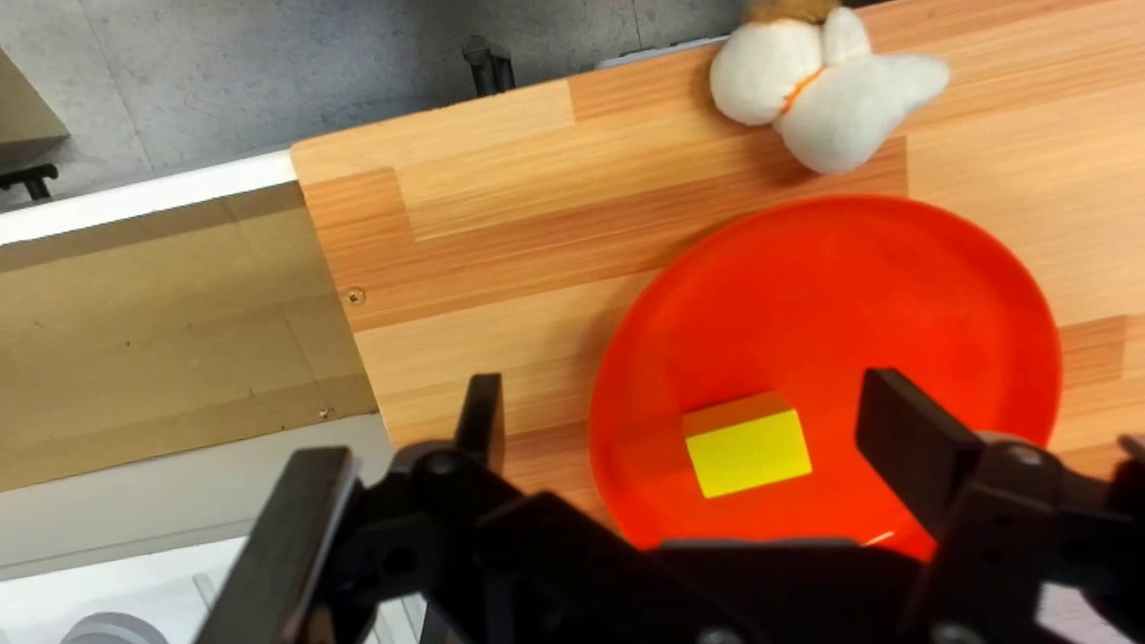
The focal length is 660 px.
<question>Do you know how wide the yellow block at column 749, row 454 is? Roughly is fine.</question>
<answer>About 42 mm</answer>
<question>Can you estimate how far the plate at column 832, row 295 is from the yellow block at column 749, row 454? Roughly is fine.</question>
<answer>About 74 mm</answer>
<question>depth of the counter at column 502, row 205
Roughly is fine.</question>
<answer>About 251 mm</answer>
